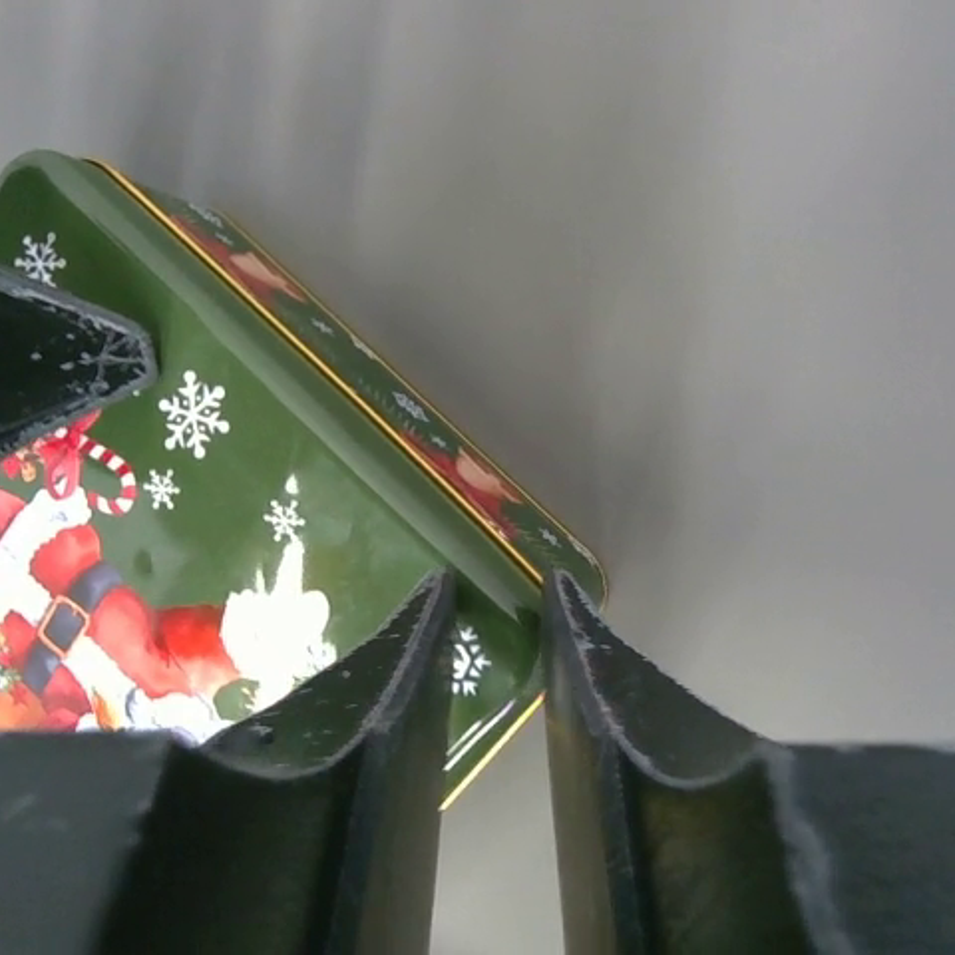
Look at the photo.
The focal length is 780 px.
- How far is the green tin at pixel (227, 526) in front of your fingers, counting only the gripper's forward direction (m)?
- Approx. 0.020 metres.
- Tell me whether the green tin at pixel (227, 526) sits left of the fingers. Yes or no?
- yes
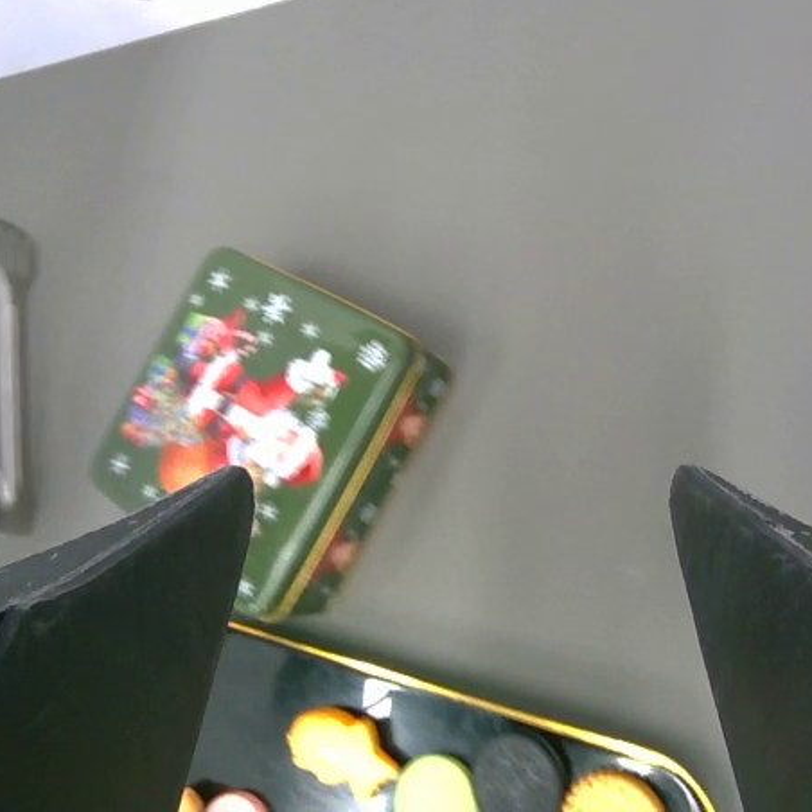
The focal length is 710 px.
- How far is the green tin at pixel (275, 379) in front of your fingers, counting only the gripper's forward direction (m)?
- Approx. 0.171 metres.
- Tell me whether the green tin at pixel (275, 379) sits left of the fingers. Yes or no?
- yes
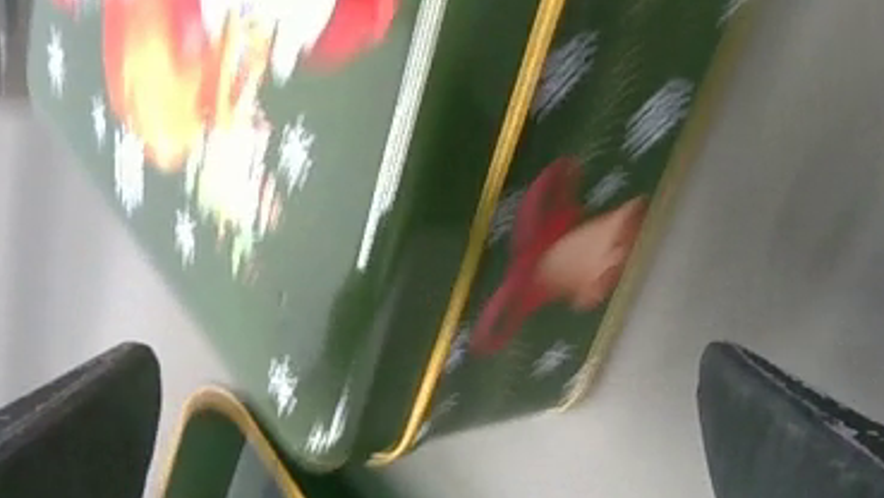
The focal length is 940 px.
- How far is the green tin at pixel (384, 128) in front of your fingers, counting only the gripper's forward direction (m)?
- Approx. 0.019 metres.
